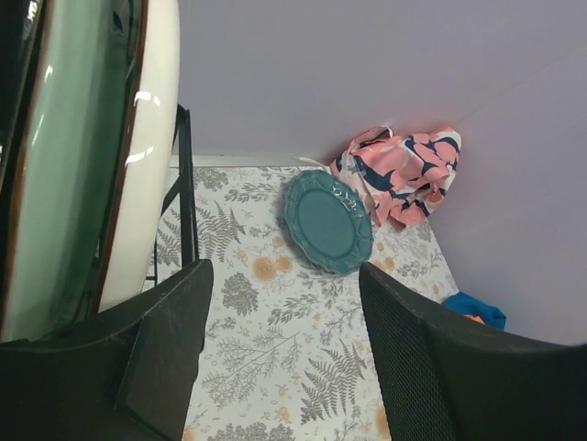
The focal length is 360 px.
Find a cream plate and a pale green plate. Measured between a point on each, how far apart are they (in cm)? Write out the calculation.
Cream plate: at (151, 138), depth ≈ 11.4 cm
Pale green plate: at (65, 165), depth ≈ 11.1 cm
Offset across the image ≈ 2.7 cm
Depth offset = 11.4 - 11.1 = 0.3 cm
Straight-line distance = √(offset across the image² + depth offset²) = √(2.7² + 0.3²) = 2.7 cm
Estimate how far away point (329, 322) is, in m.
0.589
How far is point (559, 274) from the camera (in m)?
0.711
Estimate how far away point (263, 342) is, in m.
0.511
